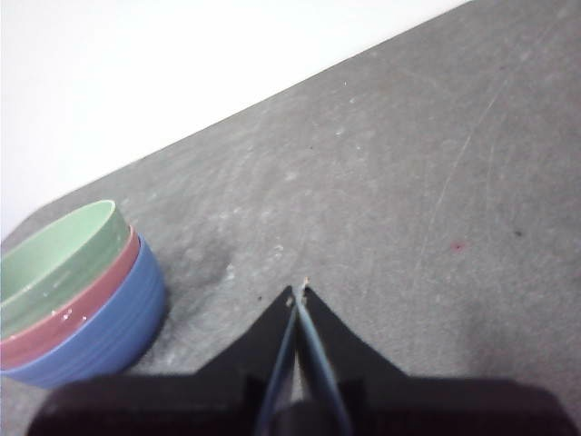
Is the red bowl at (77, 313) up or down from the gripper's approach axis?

down

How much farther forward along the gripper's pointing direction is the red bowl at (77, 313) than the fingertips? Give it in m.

0.127

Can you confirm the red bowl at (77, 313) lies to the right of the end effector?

no

